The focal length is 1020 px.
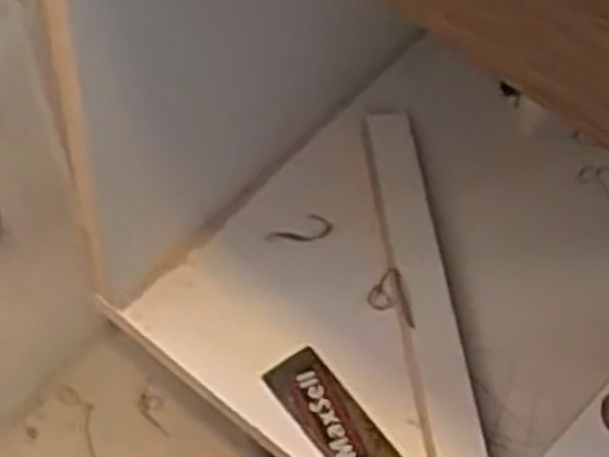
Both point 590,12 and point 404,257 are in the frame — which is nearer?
point 590,12

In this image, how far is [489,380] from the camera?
0.715 metres

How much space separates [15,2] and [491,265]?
37.7 centimetres

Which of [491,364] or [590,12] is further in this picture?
[491,364]

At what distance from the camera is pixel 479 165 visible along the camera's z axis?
28.99 inches

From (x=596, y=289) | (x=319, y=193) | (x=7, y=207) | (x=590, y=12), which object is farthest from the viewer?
(x=7, y=207)

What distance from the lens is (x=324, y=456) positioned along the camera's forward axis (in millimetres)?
665

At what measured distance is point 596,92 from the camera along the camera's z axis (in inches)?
11.78

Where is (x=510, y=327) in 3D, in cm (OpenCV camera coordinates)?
(14.2, 6.9, 71.1)

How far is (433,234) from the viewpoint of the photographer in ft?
2.438

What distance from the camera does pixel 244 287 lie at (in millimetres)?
724

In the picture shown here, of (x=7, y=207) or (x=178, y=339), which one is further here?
(x=7, y=207)

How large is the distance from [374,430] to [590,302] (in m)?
0.167

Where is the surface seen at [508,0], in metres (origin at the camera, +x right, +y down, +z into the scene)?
(0.058, -0.064, 0.291)

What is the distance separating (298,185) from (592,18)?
500mm

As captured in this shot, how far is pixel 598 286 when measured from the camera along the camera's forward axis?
684 millimetres

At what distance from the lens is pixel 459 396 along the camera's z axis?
673mm

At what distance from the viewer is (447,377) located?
67.9 centimetres

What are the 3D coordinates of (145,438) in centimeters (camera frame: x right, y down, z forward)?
(-12.6, 16.6, 80.1)

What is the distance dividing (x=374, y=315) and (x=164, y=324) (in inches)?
5.82

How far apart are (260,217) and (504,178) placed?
178 millimetres

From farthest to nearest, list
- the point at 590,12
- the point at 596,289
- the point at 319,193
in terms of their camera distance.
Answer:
the point at 319,193 > the point at 596,289 > the point at 590,12

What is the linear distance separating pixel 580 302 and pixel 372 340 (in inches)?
5.59
